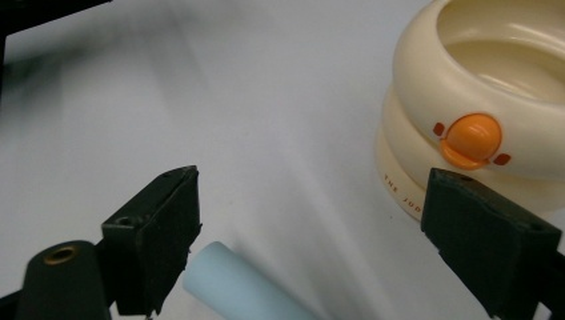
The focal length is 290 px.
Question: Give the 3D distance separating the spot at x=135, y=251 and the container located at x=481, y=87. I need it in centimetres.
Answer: 11.5 centimetres

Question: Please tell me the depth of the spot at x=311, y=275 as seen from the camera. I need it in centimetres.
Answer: 16.8 centimetres

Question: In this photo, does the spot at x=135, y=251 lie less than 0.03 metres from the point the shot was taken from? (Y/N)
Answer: N

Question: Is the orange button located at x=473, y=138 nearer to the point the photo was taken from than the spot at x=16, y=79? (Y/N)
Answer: Y

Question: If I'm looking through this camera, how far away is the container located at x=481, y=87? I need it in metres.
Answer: 0.098 metres

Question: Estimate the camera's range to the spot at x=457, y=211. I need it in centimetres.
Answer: 8.0 centimetres

